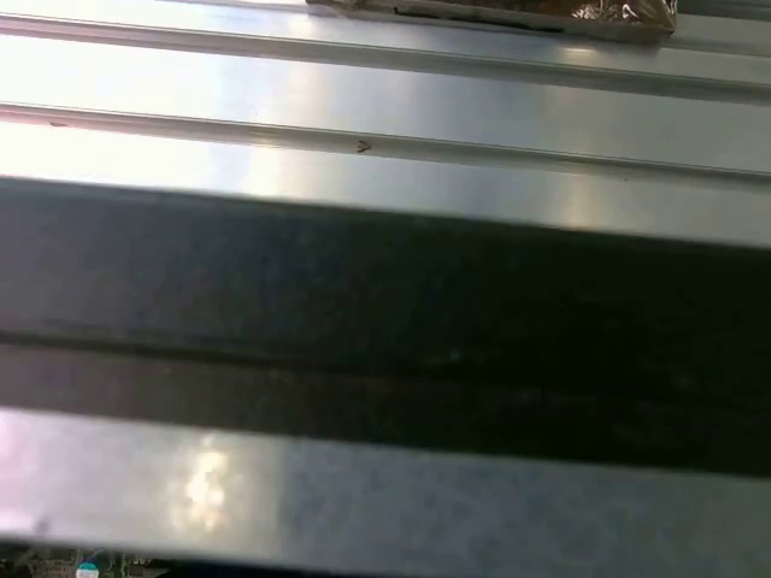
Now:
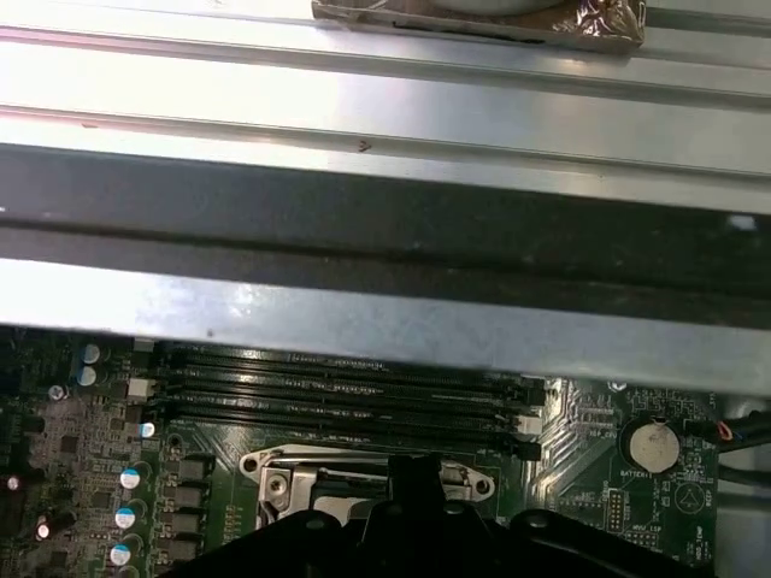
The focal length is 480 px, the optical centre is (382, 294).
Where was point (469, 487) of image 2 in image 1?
hidden
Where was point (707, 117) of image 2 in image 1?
[746, 113]
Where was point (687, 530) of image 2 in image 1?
out of view
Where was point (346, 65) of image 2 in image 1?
[343, 56]
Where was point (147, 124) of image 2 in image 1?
[122, 122]
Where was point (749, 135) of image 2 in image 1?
out of view
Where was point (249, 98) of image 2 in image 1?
[236, 93]
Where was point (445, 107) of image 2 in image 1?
[453, 103]
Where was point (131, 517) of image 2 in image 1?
[98, 571]
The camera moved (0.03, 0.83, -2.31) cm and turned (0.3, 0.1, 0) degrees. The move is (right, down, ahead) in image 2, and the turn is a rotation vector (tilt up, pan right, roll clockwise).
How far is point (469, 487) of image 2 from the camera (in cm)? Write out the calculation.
In image 1: hidden, so can't triangulate
Depth by eye ≈ 18.9 cm
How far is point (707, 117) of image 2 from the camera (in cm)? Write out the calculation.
In image 1: (746, 113)
Lens distortion: small
With the camera's turn undone = (746, 113) rotated by (-0.3, -0.1, 0) degrees = (744, 116)
Disparity in x = 744 - 707 = 37 px
Pixels from centre = 744 - 382 = 362 px
Depth = (focal length * move right - pixels from centre * move ahead) / disparity = (480 * 0.03 - 362 * (-2.31)) / 37 = (14.4 - (-836.22)) / 37 = 850.62 / 37 = 23.0 cm
